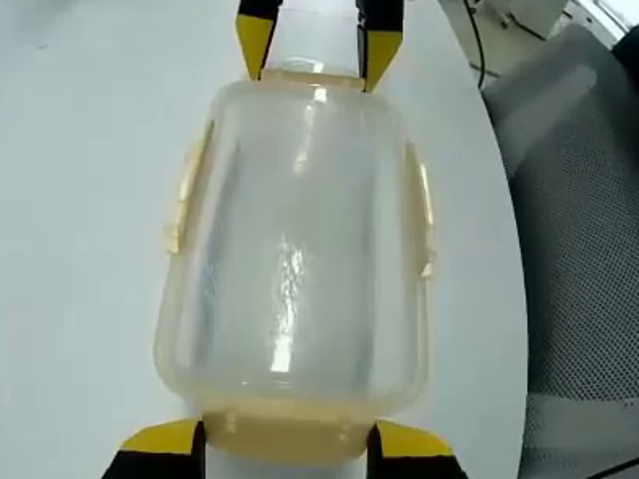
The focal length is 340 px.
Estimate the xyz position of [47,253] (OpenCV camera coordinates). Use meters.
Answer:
(-0.208, 0.007, 0.204)

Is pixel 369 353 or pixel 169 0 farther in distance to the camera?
pixel 169 0

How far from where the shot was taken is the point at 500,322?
0.783 feet

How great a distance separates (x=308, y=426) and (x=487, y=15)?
3775 mm

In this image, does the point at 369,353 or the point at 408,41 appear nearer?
the point at 369,353

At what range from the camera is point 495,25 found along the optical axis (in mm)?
2484

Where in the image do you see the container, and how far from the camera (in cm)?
(295, 269), 18.6 cm

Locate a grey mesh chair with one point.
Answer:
[618,285]

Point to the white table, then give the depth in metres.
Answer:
[20,269], 0.193 metres

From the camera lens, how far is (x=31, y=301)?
0.18 meters

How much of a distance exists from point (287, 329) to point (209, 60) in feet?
0.97

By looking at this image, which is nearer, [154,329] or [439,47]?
[154,329]

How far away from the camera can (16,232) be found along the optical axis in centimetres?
20.5

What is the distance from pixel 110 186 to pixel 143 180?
0.094 ft

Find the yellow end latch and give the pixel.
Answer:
(282, 436)

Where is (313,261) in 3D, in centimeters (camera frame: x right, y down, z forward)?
(-0.4, 1.2, 18.9)

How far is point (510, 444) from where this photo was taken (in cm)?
19.7

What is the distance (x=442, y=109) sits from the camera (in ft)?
1.10

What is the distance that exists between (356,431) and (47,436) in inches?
8.33

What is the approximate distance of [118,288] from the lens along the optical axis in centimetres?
20.3

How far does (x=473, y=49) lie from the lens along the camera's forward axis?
2060mm
